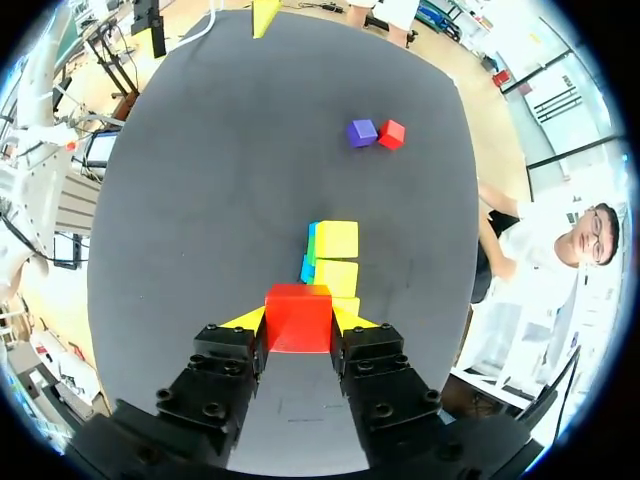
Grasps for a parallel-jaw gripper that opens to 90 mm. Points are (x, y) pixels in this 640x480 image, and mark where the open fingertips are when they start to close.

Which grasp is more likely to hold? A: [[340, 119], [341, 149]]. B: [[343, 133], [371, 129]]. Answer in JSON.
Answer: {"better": "B", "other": "slips"}

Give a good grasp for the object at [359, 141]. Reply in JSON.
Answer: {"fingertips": [[343, 120], [368, 153]]}

